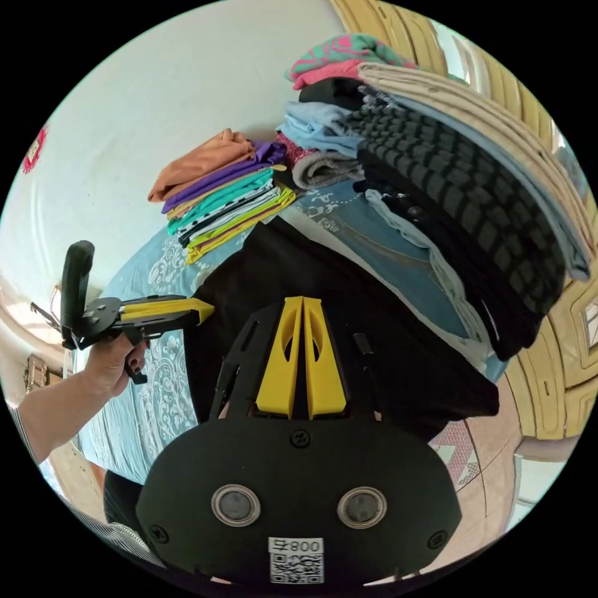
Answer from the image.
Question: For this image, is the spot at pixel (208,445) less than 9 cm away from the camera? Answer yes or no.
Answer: Yes

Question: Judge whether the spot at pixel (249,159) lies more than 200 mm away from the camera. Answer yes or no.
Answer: Yes

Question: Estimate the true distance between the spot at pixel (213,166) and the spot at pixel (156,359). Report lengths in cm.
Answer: About 60.0 cm

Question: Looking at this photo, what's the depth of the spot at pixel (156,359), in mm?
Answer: About 444 mm

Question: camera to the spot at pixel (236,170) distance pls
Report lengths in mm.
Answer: About 345 mm

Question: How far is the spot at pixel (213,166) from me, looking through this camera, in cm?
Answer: About 32.9 cm

